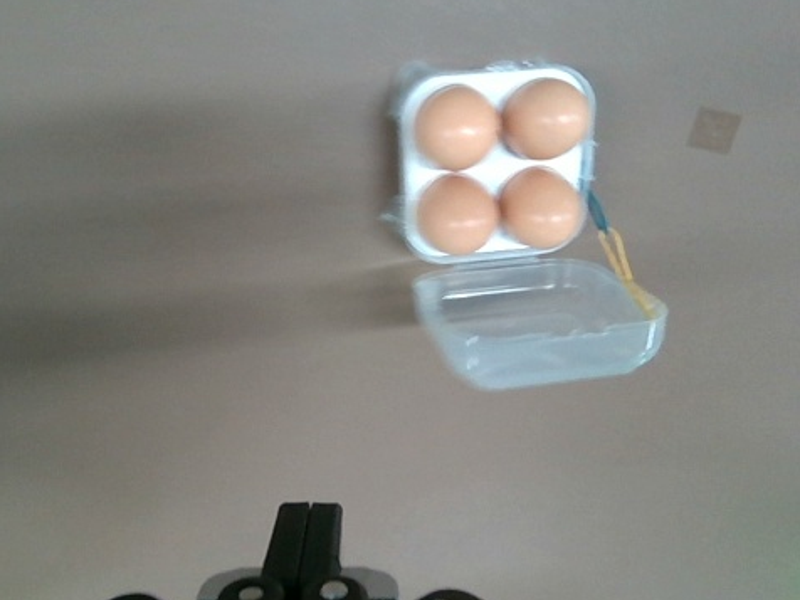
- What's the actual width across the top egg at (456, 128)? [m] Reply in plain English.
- In reality, the top egg at (456, 128) is 0.039m wide.
